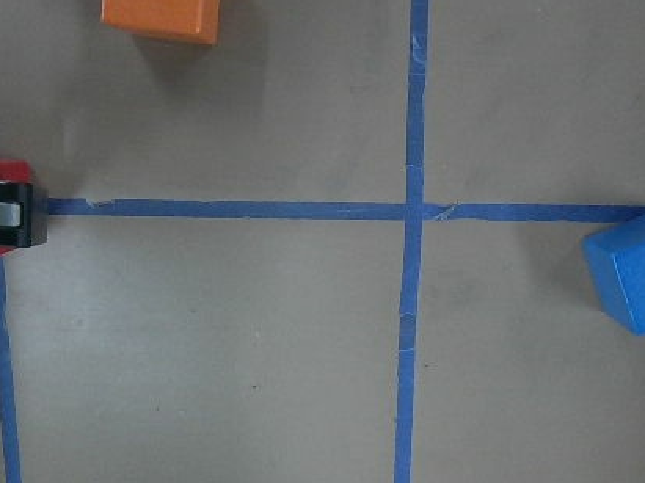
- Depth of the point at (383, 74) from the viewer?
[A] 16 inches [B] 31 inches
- [A] 16 inches
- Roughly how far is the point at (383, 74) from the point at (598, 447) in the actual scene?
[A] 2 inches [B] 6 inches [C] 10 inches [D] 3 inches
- [C] 10 inches
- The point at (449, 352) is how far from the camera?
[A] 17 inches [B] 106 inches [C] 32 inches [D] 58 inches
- [A] 17 inches
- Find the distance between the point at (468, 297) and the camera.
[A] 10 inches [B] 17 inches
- [B] 17 inches
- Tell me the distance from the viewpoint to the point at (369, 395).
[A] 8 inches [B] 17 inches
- [B] 17 inches
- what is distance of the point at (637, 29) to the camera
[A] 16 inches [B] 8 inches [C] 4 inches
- [A] 16 inches
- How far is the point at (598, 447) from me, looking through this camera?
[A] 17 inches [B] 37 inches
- [A] 17 inches
